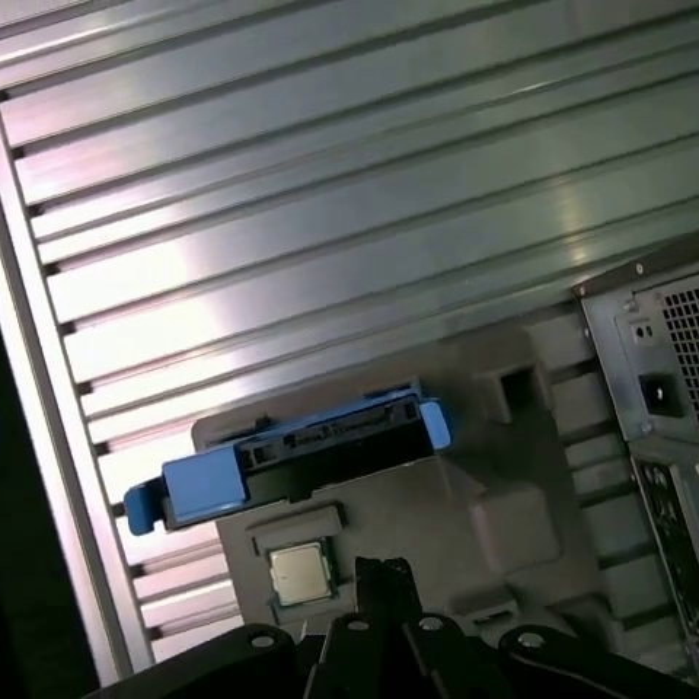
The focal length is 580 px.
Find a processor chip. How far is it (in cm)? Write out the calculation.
Pixel: (299, 567)
Edges: (273, 579), (329, 568)
Size in the image = √((329 − 273)² + (579 − 568)²) = 57 px
True size ≈ 3.3 cm
Depth = focal length × true size ÷ size in the image = 580 × 3.3 ÷ 57 = 33.6 cm
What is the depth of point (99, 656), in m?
0.356
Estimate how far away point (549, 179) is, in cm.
36.9
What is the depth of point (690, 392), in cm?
29.4
